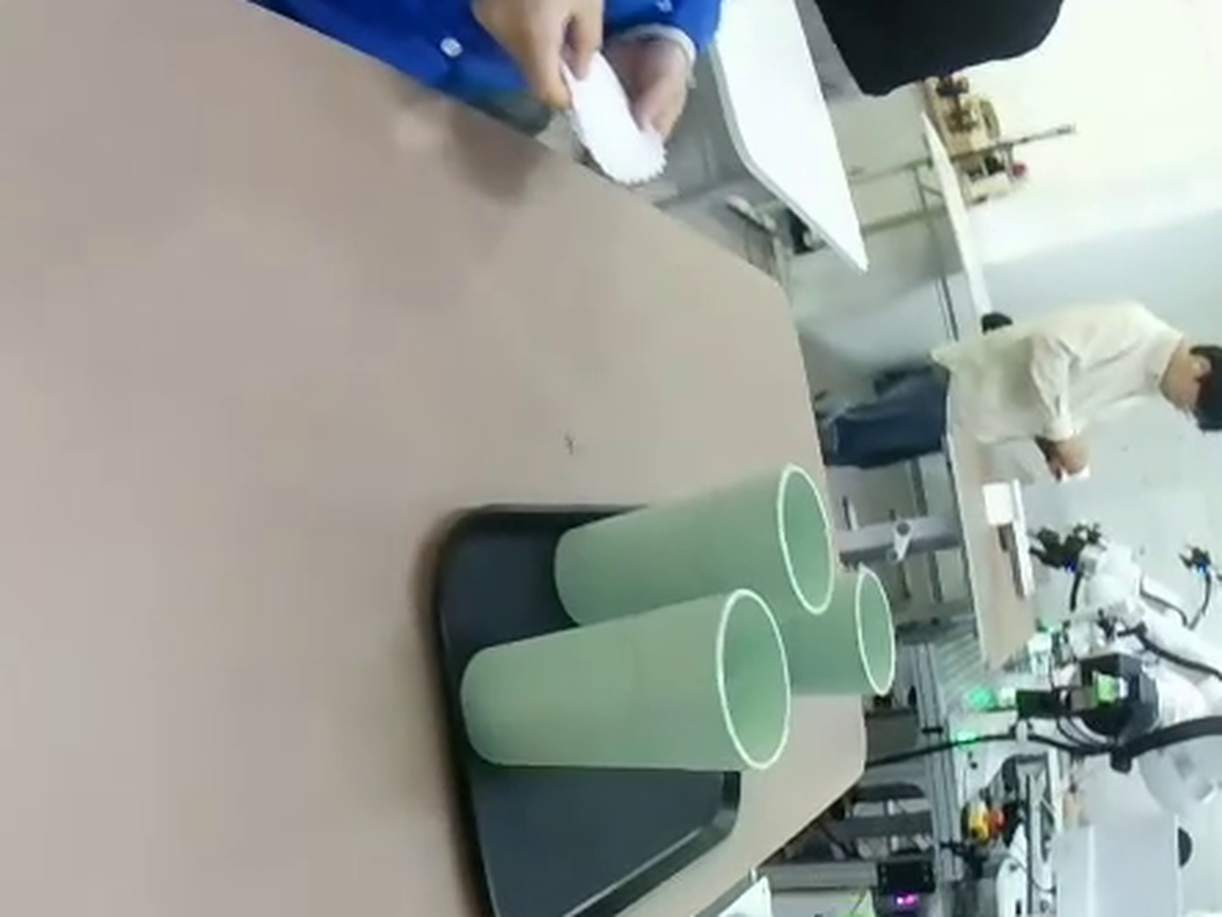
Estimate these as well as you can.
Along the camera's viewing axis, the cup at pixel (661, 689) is 45.0 cm out.
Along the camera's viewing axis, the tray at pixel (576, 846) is 60.5 cm out.
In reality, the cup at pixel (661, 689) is 7.3 cm wide.
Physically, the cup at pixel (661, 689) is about 16.6 cm in length.
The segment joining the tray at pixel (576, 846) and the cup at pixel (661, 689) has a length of 19.5 cm.
